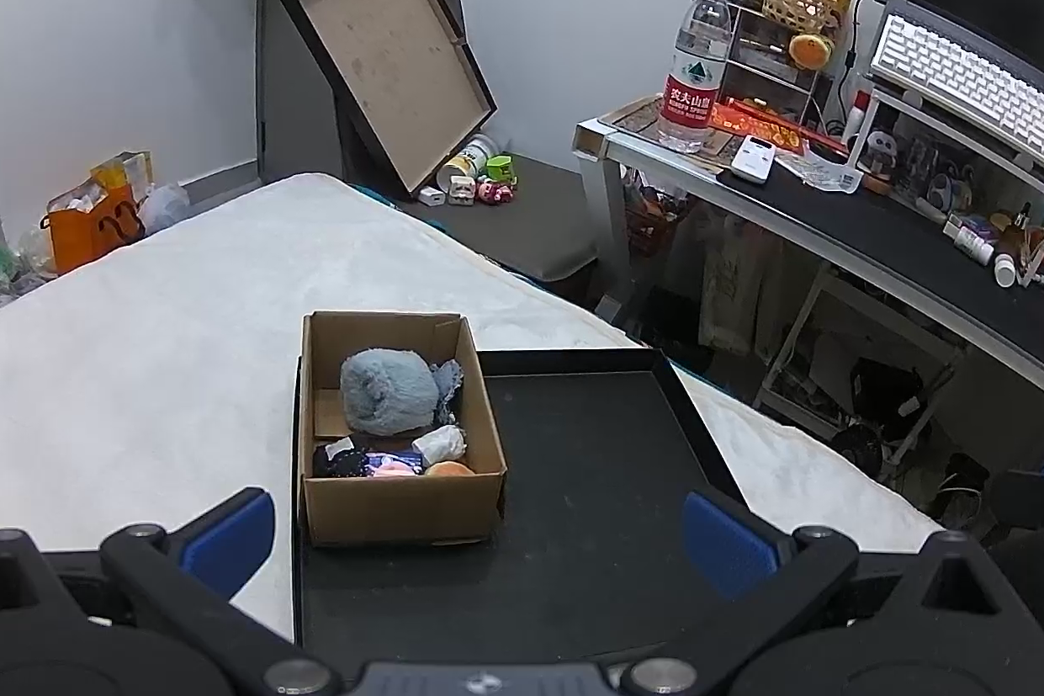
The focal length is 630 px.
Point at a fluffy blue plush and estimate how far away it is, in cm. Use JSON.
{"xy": [388, 391], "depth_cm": 53.9}
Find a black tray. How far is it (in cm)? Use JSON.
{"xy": [584, 570], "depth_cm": 50.7}
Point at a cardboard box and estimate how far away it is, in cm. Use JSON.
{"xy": [346, 509], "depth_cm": 44.6}
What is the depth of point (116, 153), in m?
1.504
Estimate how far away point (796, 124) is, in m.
0.819
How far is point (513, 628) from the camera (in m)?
0.456
